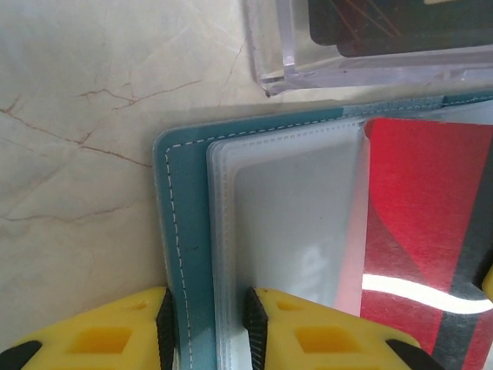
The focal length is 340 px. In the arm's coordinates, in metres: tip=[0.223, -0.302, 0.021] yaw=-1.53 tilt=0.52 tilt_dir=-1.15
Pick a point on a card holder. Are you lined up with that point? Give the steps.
Card holder: pixel (188, 227)
Spot straight below the gripper: (212, 305)
Offset right in the image ≈ -0.007 m
Offset up in the image ≈ 0.024 m
Image right, in the arm's axes = (cos(yaw), sin(yaw)) = (cos(-1.53), sin(-1.53)) = (0.041, -0.999)
Image up, in the arm's axes = (-sin(yaw), cos(yaw)) = (0.999, 0.041)
Move = offset right * image right + offset up * image up = -0.007 * (0.041, -0.999) + 0.024 * (0.999, 0.041) = (0.024, 0.008) m
New position = tip + move = (0.223, -0.302) + (0.024, 0.008) = (0.247, -0.294) m
Distance to move = sqrt(0.024^2 + 0.008^2) = 0.025 m
Lined up (within 0.02 m)? 0.025 >= 0.02, so no
